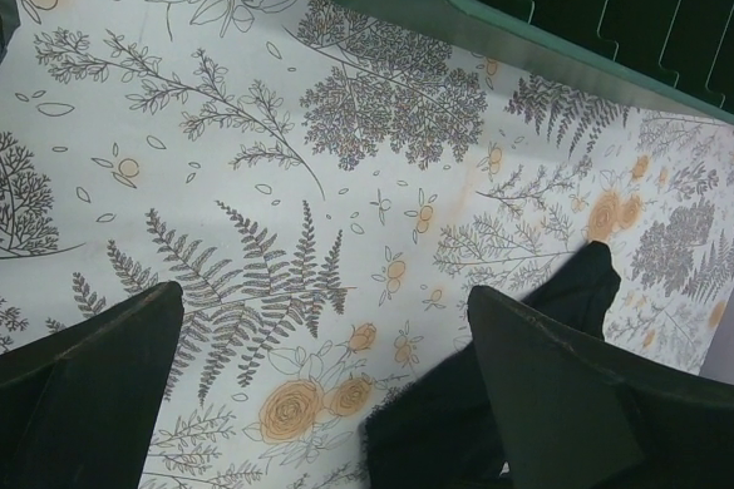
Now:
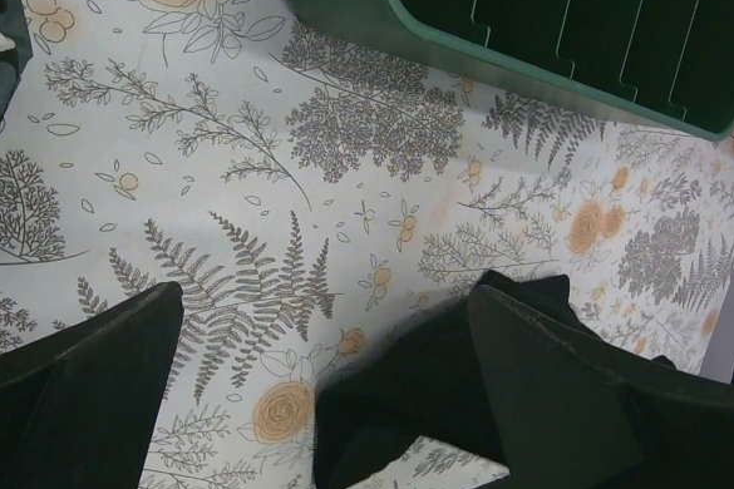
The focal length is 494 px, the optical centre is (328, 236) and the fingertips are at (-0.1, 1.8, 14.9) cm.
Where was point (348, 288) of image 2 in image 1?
[361, 282]
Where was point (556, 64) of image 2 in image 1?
[599, 44]
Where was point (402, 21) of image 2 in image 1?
out of view
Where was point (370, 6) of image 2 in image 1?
out of view
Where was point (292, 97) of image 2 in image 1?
[308, 76]
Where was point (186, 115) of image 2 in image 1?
[192, 95]
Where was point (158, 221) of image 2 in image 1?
[161, 211]
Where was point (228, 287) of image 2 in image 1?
[236, 282]
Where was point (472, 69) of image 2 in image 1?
[496, 50]
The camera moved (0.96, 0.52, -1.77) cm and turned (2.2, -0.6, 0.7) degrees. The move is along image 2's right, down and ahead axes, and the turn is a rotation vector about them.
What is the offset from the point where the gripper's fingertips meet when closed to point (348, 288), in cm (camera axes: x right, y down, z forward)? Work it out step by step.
Same point in image 1: (361, 282)
Lens distortion: small
Without the rotation = (361, 282) rotated by (-2.2, 0.6, -0.7) degrees = (367, 301)
Disparity in x = 367 - 348 = 19 px
Pixels from centre = 367 - 328 = 39 px
Depth = (focal length * move right - pixels from centre * move ahead) / disparity = (494 * 0.96 - 39 * (-1.77)) / 19 = (474.24 - (-69.03)) / 19 = 543.27 / 19 = 28.6 cm
Right of the camera = (x - centre x) * depth / focal length = (348 - 328) * 28.6 / 494 = 1.2 cm
Down from the camera = (y - centre y) * depth / focal length = (288 - 236) * 28.6 / 494 = 3.0 cm
Offset = (right, down, depth) - fingertips = (1.2, 3.0, 28.6) - (-0.1, 1.8, 14.9) = (1.3, 1.2, 13.7) cm
Between the fingers? no
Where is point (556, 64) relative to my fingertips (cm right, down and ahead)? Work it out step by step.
Same point in image 1: (599, 44)
Lens distortion: small
Without the rotation = (599, 44) rotated by (-2.2, 0.6, -0.7) degrees = (600, 61)
Disparity in x = 600 - 556 = 44 px
Pixels from centre = 600 - 328 = 272 px
Depth = (focal length * move right - pixels from centre * move ahead) / disparity = (494 * 0.96 - 272 * (-1.77)) / 44 = (474.24 - (-481.44)) / 44 = 955.68 / 44 = 21.7 cm
Right of the camera = (x - centre x) * depth / focal length = (556 - 328) * 21.7 / 494 = 10.0 cm
Down from the camera = (y - centre y) * depth / focal length = (64 - 236) * 21.7 / 494 = -7.6 cm
Offset = (right, down, depth) - fingertips = (10.0, -7.6, 21.7) - (-0.1, 1.8, 14.9) = (10.1, -9.4, 6.8) cm
Between the fingers? no
